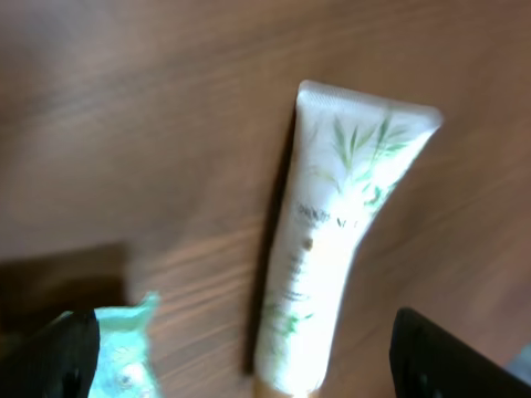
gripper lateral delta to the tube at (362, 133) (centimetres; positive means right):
6.6
